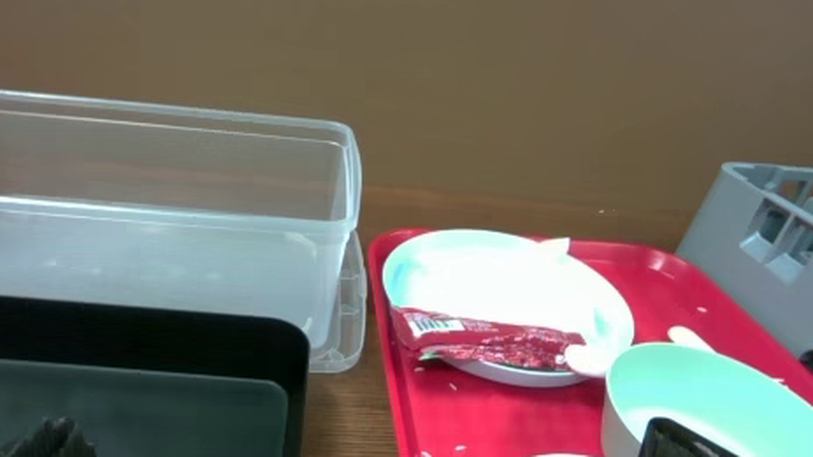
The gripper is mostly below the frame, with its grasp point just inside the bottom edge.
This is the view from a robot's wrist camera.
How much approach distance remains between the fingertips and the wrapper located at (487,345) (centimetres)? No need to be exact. 22
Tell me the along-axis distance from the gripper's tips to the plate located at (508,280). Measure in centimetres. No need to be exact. 34
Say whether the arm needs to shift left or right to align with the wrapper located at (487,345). right
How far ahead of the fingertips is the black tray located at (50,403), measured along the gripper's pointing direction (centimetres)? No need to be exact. 17
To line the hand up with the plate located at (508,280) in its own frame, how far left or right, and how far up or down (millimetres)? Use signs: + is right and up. [118, -161]
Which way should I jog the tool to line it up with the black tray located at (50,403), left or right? left
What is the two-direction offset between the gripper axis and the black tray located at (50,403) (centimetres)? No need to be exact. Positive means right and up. [-17, -14]
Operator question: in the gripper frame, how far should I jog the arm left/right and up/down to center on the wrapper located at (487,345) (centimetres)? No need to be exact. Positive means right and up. [8, -14]
